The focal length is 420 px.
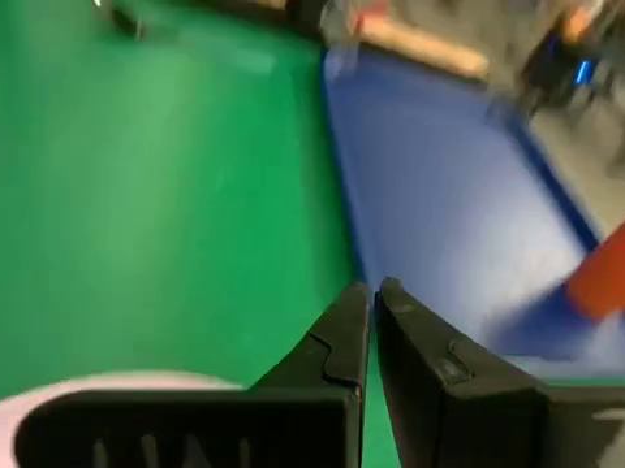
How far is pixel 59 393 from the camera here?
219 mm

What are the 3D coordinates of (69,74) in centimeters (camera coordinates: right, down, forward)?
(-21.1, -13.9, 37.9)

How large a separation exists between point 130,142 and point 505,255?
0.37 metres

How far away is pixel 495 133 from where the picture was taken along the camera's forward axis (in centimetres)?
60.8

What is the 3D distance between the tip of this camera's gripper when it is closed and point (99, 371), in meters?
0.19

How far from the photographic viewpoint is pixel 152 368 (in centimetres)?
24.5

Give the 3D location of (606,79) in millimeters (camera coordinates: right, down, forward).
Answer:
(2130, -1121, 2918)

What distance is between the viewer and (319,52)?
57.7cm

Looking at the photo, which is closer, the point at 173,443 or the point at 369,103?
the point at 173,443

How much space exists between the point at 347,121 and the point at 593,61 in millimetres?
3260

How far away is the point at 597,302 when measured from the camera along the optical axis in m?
0.41

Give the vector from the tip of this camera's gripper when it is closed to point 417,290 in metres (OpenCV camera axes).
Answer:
(0.070, 0.029, 0.242)

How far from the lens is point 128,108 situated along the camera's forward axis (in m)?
0.38

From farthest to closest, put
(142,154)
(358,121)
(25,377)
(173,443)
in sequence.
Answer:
(358,121), (142,154), (25,377), (173,443)

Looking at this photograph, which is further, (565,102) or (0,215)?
(565,102)

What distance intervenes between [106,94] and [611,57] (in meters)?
3.53

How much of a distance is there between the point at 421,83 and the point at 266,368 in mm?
488

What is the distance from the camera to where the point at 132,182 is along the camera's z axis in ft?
1.06

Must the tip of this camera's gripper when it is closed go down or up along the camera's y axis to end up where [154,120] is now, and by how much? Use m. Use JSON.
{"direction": "up", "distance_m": 0.118}

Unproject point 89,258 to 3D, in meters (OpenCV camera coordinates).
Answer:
(-0.140, 0.015, 0.274)

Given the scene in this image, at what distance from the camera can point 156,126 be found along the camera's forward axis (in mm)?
373

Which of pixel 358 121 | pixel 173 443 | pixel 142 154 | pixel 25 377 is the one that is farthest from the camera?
pixel 358 121

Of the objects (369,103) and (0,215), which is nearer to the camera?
(0,215)

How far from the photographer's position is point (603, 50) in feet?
9.32

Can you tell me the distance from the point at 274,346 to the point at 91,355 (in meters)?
0.10

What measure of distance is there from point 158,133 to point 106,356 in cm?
20.0

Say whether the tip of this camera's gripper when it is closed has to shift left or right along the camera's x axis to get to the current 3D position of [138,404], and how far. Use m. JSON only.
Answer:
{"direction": "left", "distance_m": 0.032}
